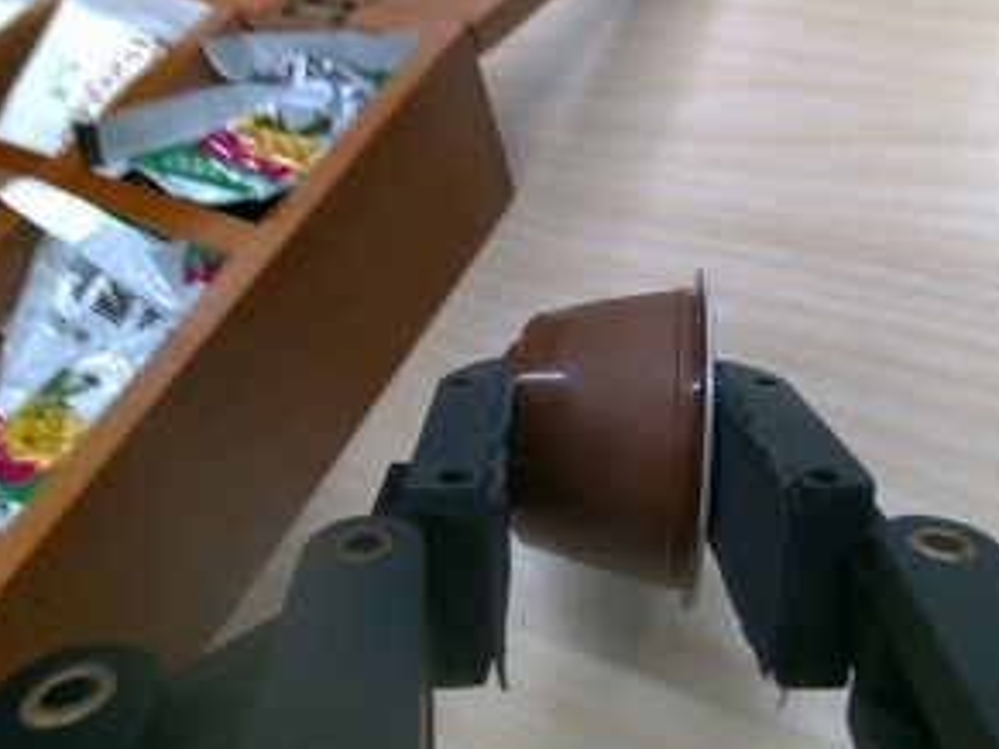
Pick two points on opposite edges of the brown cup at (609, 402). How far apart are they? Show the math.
Actual size ≈ 3.9 cm
Opposite edges: (605, 304), (616, 572)
Size in the image = √((616 − 605)² + (572 − 304)²) = 268 px
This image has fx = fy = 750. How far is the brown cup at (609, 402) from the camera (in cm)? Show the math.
Distance = focal length × actual size / size in the image = 750 × 3.9 / 268 = 10.9 cm
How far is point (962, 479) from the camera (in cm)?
14.1
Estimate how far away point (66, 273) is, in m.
0.152
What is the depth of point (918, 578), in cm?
6.5
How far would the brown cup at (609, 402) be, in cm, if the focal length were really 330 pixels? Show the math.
Distance = focal length × actual size / size in the image = 330 × 3.9 / 268 = 4.8 cm
